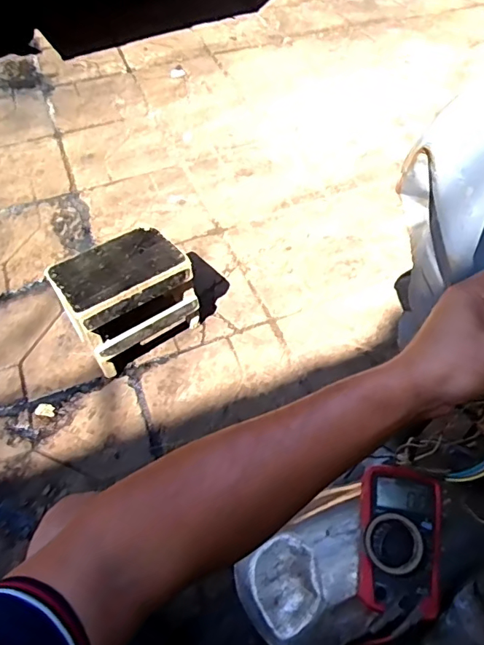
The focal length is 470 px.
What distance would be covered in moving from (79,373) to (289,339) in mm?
577

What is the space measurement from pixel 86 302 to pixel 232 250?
0.589 metres

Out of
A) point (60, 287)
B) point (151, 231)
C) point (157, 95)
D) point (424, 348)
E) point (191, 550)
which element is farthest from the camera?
point (157, 95)

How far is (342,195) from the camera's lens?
168.1cm

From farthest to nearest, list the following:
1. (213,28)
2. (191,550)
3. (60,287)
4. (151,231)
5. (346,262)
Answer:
(213,28) → (346,262) → (151,231) → (60,287) → (191,550)

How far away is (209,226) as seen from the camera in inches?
62.70

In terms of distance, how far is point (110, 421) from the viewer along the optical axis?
1160 millimetres

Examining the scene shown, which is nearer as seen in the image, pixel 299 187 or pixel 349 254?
pixel 349 254

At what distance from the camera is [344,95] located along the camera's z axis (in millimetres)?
2042

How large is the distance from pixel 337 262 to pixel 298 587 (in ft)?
3.631

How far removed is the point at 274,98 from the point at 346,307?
3.829 ft

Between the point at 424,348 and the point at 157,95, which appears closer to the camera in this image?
the point at 424,348

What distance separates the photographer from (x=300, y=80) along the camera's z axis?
7.012ft

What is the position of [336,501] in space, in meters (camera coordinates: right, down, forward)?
(0.106, 0.201, 0.525)

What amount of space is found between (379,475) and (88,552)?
30.2 centimetres

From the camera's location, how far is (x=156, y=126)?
6.426ft

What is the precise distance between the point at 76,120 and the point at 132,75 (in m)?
0.436

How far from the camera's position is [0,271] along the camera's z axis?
4.865 feet

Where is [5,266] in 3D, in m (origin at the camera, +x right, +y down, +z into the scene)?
(-0.749, -0.176, 1.486)

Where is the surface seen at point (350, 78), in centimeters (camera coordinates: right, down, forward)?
(49.2, -110.9, 213.6)

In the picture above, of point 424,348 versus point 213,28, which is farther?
point 213,28

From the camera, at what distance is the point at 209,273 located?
1452 mm

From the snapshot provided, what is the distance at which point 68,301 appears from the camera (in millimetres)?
1071
